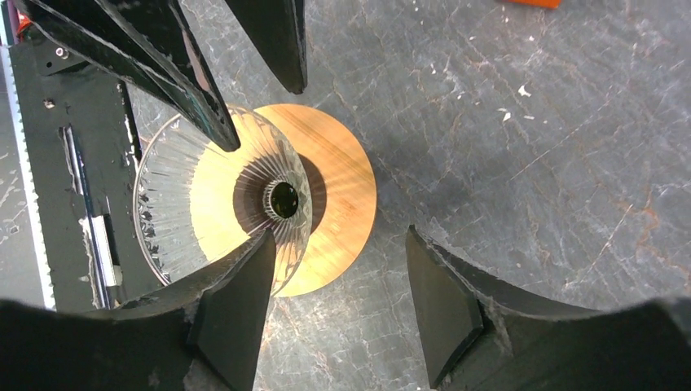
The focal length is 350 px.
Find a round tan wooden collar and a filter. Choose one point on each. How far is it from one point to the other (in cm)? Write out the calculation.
Round tan wooden collar: at (324, 142), depth ≈ 21.6 cm
Filter: at (214, 195), depth ≈ 20.6 cm
Difference in the image plane ≈ 7.2 cm
Depth difference = 21.6 − 20.6 = 1.0 cm
Total distance = √(difference in the image plane² + depth difference²) = √(7.2² + 1.0²) = 7.3 cm
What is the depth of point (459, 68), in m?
0.302
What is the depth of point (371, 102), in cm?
31.2
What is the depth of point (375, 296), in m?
0.297
